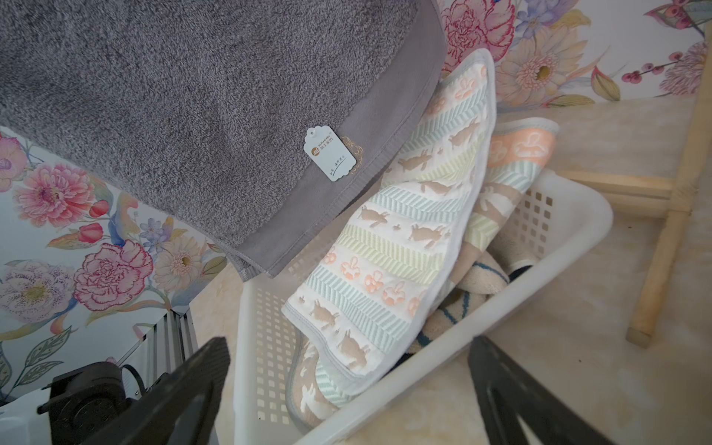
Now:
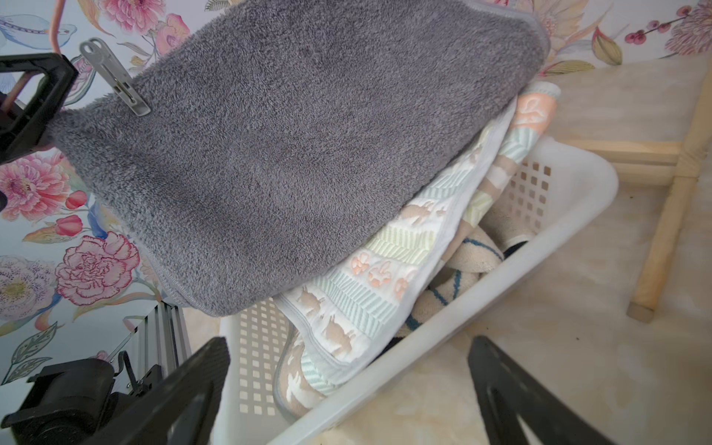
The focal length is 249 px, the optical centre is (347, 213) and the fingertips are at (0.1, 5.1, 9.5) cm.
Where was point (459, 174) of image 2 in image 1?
[463, 198]
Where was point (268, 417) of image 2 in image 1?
[282, 425]
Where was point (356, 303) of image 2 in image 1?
[372, 320]
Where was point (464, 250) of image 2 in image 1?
[472, 272]
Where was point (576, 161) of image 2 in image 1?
[574, 193]
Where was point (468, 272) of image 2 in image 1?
[476, 293]
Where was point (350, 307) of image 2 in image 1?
[366, 323]
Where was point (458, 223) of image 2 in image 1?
[460, 243]
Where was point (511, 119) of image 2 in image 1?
[515, 151]
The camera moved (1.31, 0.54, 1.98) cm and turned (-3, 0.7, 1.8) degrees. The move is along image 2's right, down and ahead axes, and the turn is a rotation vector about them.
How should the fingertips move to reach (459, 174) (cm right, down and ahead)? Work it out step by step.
In image 1: (463, 198)
Lens distortion: small, but non-square pixels can throw off triangulation
Depth by eye ≈ 20.7 cm
Right of the camera ≈ 9.3 cm
Down from the camera ≈ -3.0 cm
From the fingertips = (right, down, depth) − fingertips = (9.3, -3.0, 20.7) − (0.1, 5.1, 9.5) = (9.2, -8.1, 11.2) cm
Between the fingers? no
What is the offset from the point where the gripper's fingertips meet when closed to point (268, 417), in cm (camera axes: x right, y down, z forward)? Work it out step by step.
In image 1: (282, 425)
Lens distortion: small
Corrected for the turn = (282, 425) rotated by (3, -0.7, -1.8) degrees = (288, 406)
Parallax in x = 288 − 268 = 20 px
Pixels from centre = 288 − 347 = -59 px
Depth = (focal length × move right − pixels from centre × move ahead) ÷ parallax = (249 × 1.31 − (-59) × 1.98) ÷ 20 = (326.19 − (-116.82)) ÷ 20 = 443.01 ÷ 20 = 22.2 cm
Right of the camera ≈ -7.1 cm
Down from the camera ≈ 17.0 cm
From the fingertips = (right, down, depth) − fingertips = (-7.1, 17.0, 22.2) − (0.1, 5.1, 9.5) = (-7.2, 11.9, 12.7) cm
Between the fingers? no
